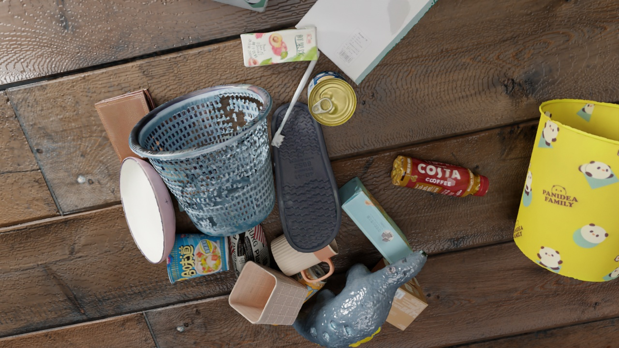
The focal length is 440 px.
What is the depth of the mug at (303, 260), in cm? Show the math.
Edge pixels: (275, 262), (335, 240)
True size ≈ 12.2 cm
Size in pixels = sqrt((335 - 275)^2 + (262 - 240)^2) = 64 px
Distance = focal length * true size / size in pixels = 440 * 12.2 / 64 = 83.9 cm
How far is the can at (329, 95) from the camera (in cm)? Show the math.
Edge pixels: (331, 71), (331, 126)
True size ≈ 9.1 cm
Size in pixels = 126 - 71 = 55 px
Distance = focal length * true size / size in pixels = 440 * 9.1 / 55 = 72.8 cm
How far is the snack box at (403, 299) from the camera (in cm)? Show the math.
Edge pixels: (383, 258), (403, 330)
True size ≈ 15.1 cm
Size in pixels = sqrt((403 - 383)^2 + (330 - 258)^2) = 75 px
Distance = focal length * true size / size in pixels = 440 * 15.1 / 75 = 88.6 cm
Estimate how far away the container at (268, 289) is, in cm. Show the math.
Edge pixels: (235, 282), (298, 313)
True size ≈ 13.1 cm
Size in pixels = sqrt((298 - 235)^2 + (313 - 282)^2) = 70 px
Distance = focal length * true size / size in pixels = 440 * 13.1 / 70 = 82.3 cm
